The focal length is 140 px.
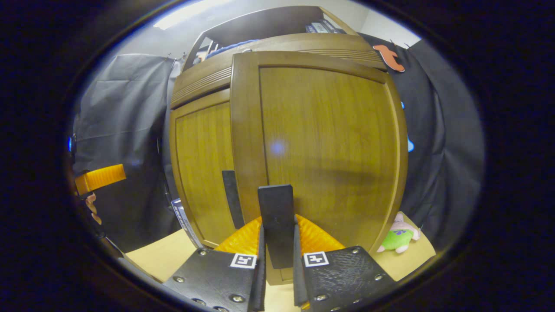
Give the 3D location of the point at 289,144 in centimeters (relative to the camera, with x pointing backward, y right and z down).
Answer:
(-14.2, 1.1, -1.7)

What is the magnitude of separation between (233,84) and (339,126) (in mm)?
129

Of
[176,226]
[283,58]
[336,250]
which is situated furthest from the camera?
[176,226]

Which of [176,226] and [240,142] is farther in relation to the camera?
[176,226]

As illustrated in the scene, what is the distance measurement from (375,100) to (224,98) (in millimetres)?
269

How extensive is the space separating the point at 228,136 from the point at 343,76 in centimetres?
22.9

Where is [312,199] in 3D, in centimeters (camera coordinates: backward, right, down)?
(-15.0, 3.9, 5.3)

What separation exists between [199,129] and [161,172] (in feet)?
2.288

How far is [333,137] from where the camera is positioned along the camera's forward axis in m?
0.140

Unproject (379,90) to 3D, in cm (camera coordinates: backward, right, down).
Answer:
(-12.6, 13.3, -10.3)

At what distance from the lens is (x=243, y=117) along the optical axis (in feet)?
0.439

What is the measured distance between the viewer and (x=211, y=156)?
0.273m

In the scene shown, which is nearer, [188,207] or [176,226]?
[188,207]

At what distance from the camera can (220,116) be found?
0.841 feet

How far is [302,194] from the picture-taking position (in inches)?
5.87

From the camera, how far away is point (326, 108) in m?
0.135

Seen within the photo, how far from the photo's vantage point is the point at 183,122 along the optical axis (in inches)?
11.19

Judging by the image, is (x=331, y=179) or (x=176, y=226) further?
(x=176, y=226)

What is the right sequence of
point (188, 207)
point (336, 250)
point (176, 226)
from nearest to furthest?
point (336, 250), point (188, 207), point (176, 226)

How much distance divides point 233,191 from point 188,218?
0.259m

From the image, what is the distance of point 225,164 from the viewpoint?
0.877 feet

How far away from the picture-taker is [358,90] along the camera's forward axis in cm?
12.8
